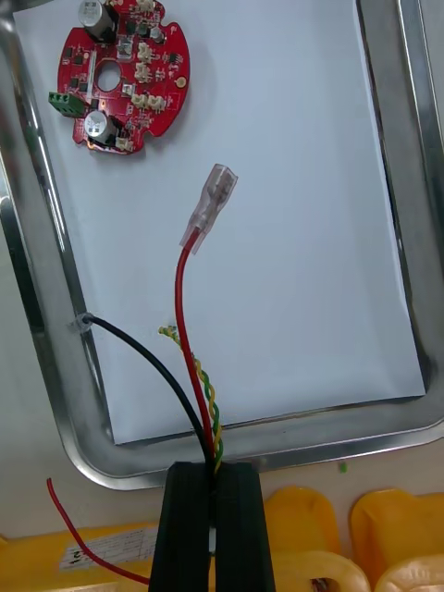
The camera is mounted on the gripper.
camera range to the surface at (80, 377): 248 millimeters.
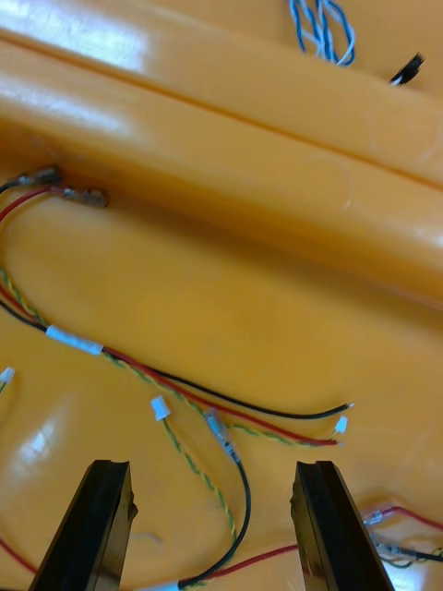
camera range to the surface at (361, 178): 72 millimeters.
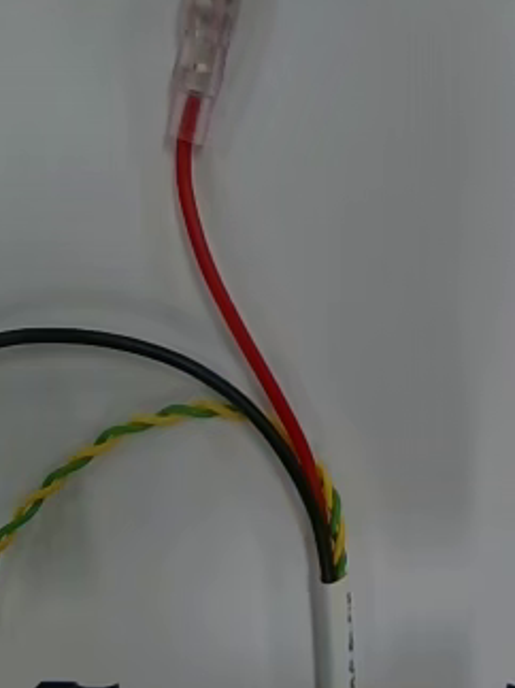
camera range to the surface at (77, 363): 116 millimeters.
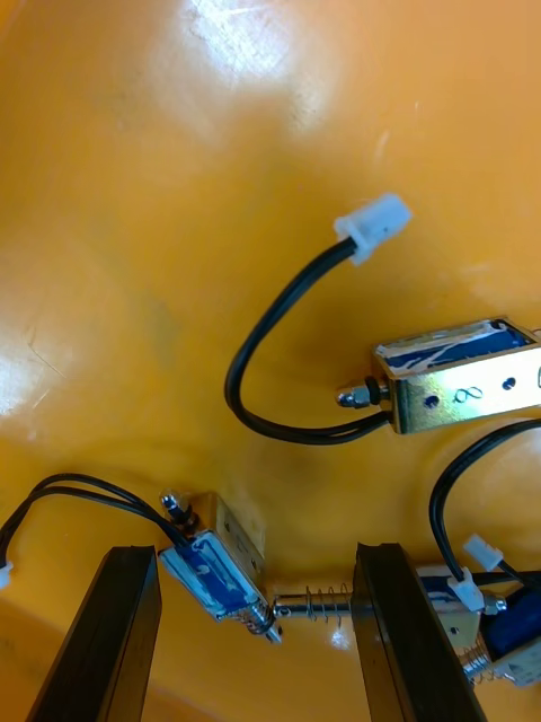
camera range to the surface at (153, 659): 139 millimeters.
